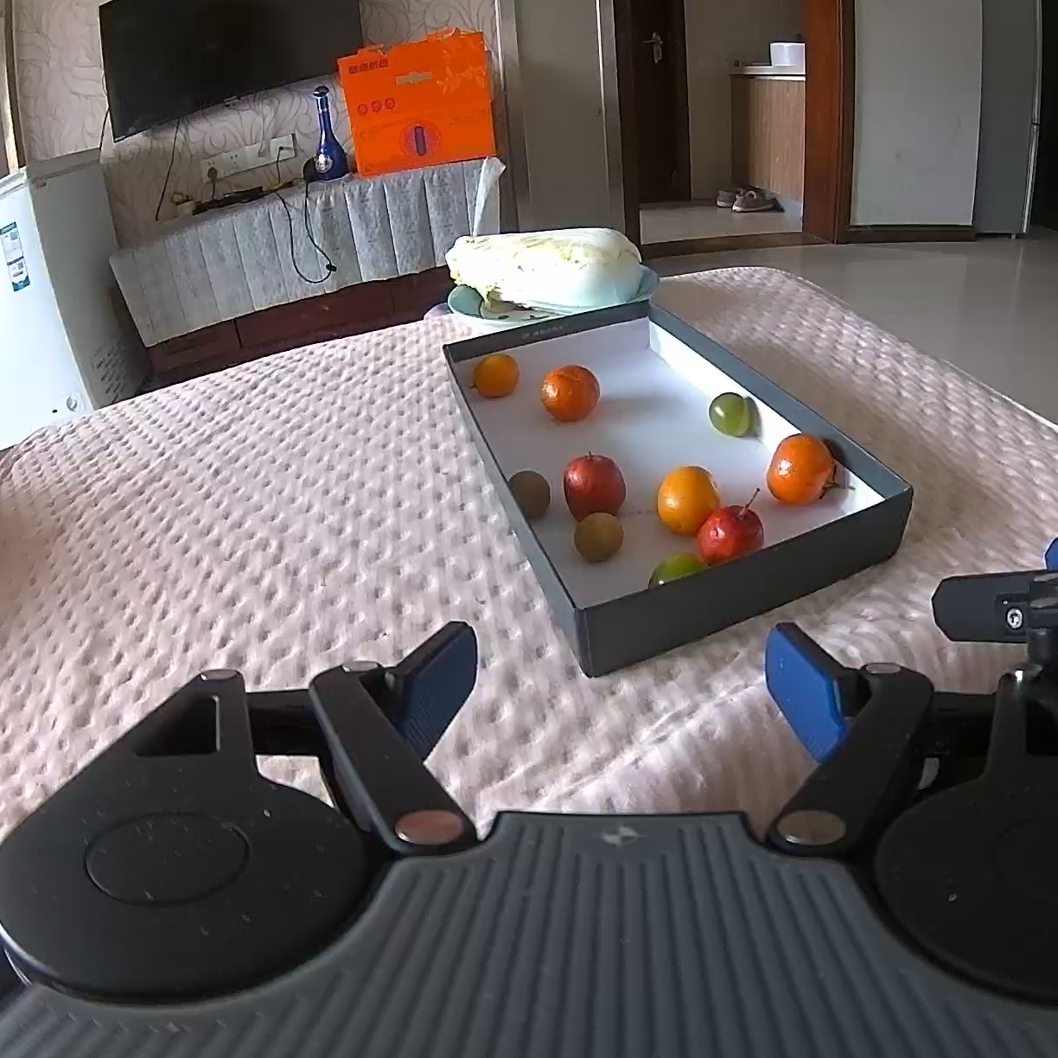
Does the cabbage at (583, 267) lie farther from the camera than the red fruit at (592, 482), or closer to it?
Farther
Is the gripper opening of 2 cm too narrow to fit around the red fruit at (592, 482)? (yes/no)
Yes
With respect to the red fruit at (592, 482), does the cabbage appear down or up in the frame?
Up
